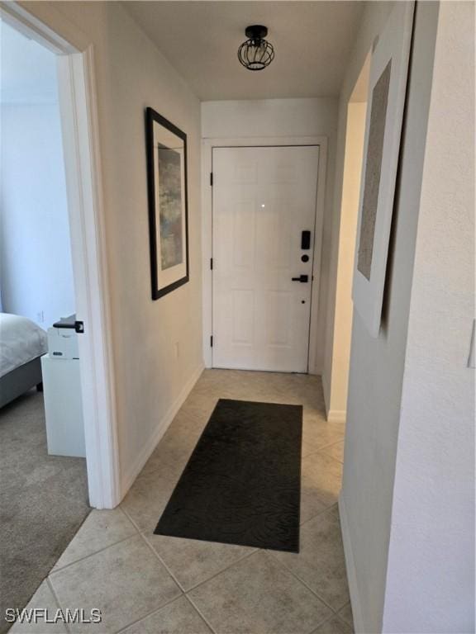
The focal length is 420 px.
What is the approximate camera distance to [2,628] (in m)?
1.48

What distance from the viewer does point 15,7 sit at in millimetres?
1296

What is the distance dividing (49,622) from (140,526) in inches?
21.0

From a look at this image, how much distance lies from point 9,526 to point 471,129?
2350 mm

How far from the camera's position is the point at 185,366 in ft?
11.3

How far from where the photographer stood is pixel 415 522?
1.10 m

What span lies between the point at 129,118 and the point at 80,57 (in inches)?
17.3

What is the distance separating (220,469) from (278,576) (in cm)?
80

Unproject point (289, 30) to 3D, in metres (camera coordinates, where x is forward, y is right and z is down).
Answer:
(2.18, 0.27, -1.48)

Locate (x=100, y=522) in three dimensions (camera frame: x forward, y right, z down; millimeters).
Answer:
(2016, -655, 978)

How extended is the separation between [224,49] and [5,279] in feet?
10.8

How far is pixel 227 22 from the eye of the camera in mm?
2105

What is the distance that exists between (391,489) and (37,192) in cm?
423

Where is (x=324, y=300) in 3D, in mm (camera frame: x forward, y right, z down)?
(3787, 772, -144)

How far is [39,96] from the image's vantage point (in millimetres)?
3879

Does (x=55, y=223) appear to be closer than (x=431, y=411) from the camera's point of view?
No

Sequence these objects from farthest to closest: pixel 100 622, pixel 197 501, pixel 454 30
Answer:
pixel 197 501 > pixel 100 622 > pixel 454 30

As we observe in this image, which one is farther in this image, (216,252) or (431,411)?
(216,252)

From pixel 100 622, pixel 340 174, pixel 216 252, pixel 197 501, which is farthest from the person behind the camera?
pixel 216 252

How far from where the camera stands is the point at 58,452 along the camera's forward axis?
257 cm

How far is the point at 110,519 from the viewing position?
2.03 m

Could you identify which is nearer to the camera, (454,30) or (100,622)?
(454,30)

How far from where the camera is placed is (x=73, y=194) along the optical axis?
181cm
